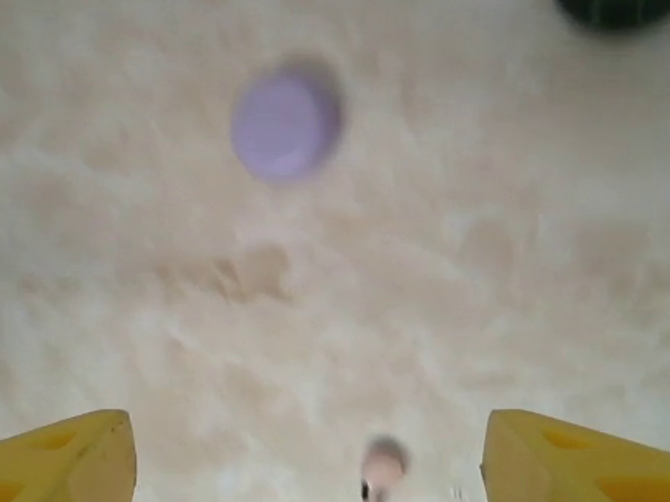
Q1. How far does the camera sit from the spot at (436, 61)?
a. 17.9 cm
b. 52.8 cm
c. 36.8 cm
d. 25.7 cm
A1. d

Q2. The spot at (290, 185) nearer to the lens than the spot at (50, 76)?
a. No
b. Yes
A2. b

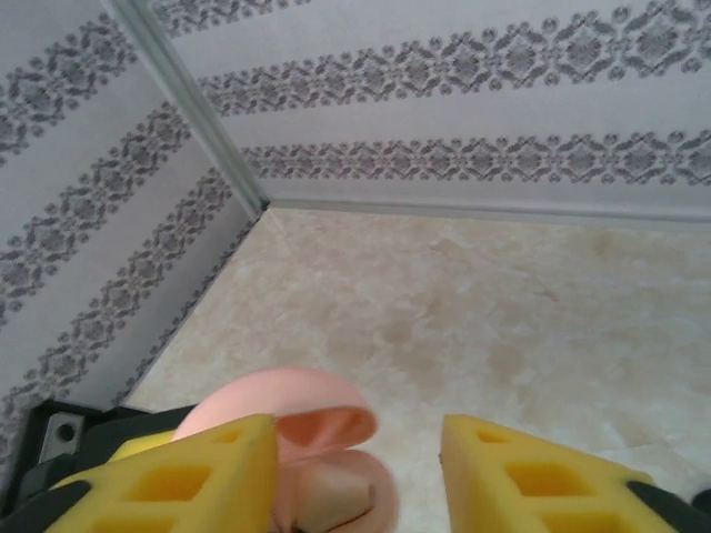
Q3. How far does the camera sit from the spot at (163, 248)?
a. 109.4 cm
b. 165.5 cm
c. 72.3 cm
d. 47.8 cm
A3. c

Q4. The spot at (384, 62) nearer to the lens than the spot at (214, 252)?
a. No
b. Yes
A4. b

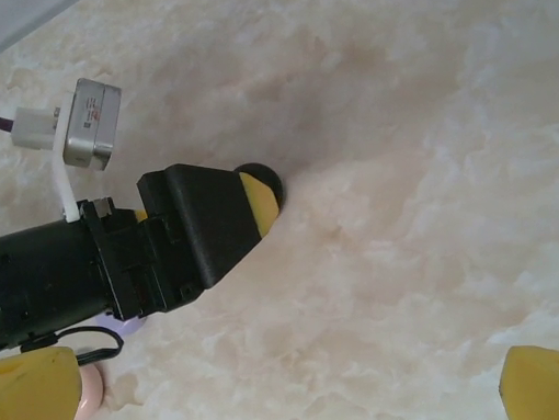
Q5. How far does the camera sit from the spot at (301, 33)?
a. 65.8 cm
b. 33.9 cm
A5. b

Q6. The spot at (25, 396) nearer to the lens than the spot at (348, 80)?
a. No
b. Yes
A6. b

